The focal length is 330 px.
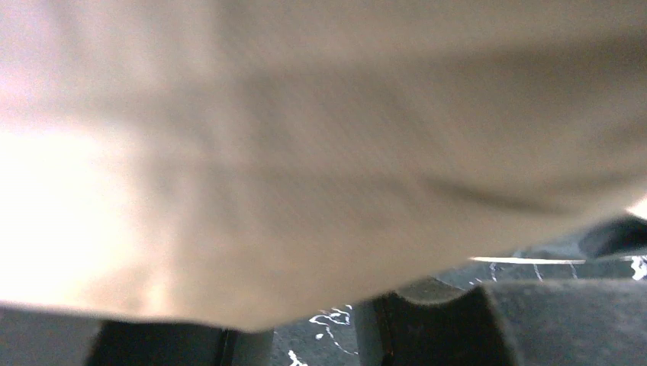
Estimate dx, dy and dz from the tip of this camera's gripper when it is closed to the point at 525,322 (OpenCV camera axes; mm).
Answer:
(22, -5, -118)

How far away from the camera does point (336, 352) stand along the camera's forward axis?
18.3cm

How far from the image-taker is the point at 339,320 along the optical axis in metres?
0.177

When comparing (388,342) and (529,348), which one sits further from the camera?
(388,342)

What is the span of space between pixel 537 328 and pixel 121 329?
0.136ft

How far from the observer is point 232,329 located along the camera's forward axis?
0.064 metres

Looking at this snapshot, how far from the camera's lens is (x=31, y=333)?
3.1 centimetres

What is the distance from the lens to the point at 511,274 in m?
0.191

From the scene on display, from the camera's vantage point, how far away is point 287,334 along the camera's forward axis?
0.565 feet

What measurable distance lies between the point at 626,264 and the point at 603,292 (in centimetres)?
24.5

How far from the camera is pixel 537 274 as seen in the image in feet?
0.641

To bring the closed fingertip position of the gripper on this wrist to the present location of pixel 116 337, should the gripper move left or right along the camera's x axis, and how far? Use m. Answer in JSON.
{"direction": "left", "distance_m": 0.018}

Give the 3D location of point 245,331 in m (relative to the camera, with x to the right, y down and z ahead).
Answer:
(-0.016, 0.033, 0.074)

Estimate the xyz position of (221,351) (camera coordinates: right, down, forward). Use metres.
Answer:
(-0.017, 0.029, 0.058)

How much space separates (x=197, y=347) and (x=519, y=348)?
0.047 metres

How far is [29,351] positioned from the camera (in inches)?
1.16

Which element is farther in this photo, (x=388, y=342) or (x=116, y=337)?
(x=388, y=342)

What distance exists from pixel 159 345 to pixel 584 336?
1.84 inches

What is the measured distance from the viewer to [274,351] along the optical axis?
0.571 feet

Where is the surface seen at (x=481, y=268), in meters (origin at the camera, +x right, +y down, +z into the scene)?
(0.092, 0.046, 0.185)

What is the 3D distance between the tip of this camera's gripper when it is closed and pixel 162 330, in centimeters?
10.9
